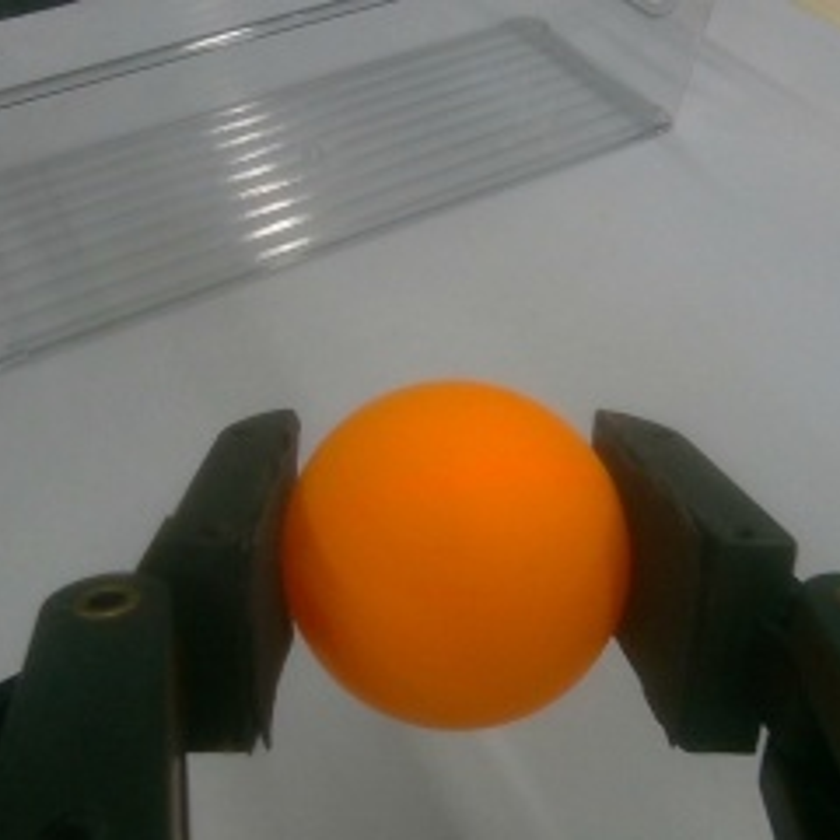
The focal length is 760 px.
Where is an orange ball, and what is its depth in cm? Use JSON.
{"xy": [453, 551], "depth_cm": 6.7}
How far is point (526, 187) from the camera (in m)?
0.255
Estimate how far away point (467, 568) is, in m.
0.067
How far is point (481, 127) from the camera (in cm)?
27.1
